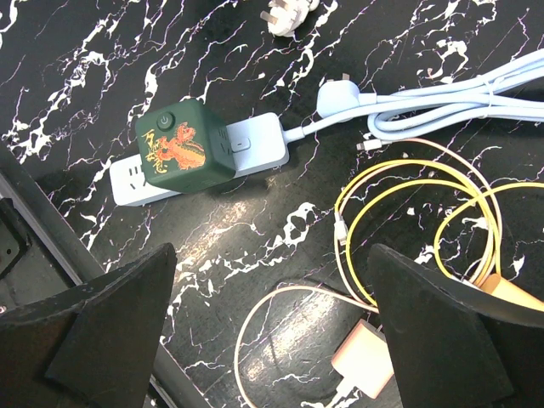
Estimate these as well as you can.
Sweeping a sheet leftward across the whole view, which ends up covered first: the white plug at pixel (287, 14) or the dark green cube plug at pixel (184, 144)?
the white plug
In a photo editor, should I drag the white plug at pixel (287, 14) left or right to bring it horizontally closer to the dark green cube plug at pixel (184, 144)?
left
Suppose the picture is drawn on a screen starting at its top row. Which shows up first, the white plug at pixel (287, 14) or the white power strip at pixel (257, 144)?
the white plug
